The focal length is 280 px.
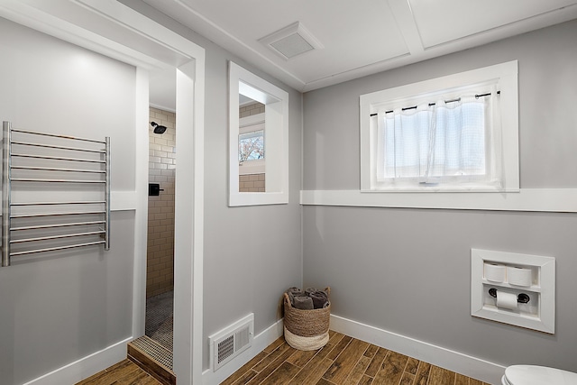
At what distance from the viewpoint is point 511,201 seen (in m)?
1.81

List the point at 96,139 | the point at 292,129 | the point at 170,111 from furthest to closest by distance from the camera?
the point at 170,111
the point at 292,129
the point at 96,139

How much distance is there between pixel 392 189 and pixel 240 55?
1.58 meters

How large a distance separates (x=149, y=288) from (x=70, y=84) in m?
2.32

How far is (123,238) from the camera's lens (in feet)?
7.34

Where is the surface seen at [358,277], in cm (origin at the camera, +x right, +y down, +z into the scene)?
(61, 75, 245)

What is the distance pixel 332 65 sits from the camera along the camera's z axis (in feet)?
7.34

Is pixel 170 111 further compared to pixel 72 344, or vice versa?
pixel 170 111

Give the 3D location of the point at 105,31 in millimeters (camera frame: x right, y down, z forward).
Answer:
(-943, -834, 1437)

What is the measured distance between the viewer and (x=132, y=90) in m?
2.29

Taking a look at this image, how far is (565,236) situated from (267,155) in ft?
7.23

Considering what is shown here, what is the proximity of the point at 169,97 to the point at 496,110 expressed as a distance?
9.77ft

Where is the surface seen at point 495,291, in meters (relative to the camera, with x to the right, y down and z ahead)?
(1.41, 0.68, 1.90)

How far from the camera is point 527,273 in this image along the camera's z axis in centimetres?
175

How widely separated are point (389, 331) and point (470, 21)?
228 centimetres

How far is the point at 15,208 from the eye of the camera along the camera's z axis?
68.0 inches

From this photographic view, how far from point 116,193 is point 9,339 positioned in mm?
1062

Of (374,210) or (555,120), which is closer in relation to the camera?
(555,120)

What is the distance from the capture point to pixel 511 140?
1810mm

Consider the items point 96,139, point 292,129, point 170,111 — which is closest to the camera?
point 96,139

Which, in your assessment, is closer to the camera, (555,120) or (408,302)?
(555,120)

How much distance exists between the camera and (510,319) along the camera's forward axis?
1814mm

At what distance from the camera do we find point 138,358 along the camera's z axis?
213 centimetres
